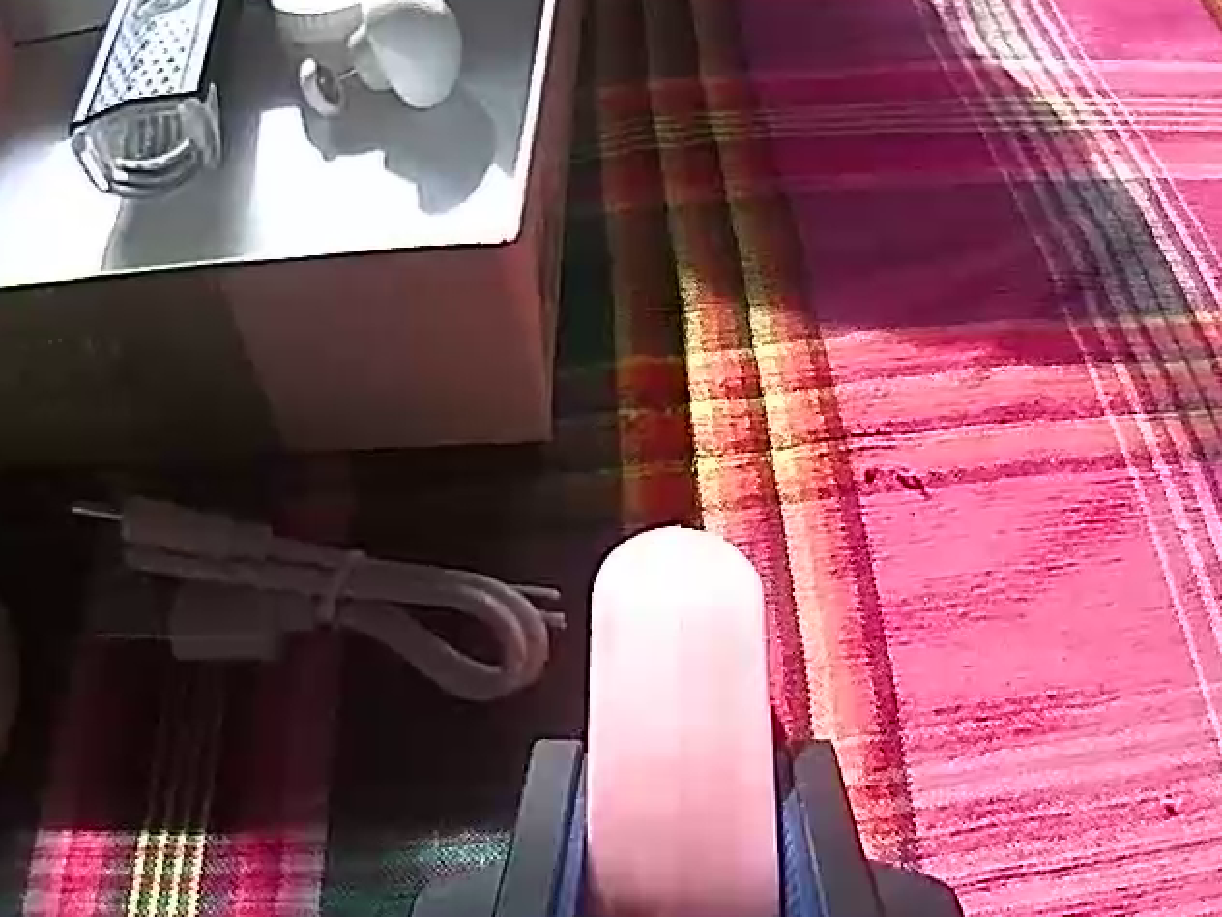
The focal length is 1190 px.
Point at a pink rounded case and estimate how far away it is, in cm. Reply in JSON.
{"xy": [677, 730], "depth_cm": 11.0}
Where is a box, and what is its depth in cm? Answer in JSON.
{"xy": [58, 341], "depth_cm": 14.2}
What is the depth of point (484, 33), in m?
0.232
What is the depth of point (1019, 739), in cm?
13.2
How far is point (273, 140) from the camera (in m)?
0.214
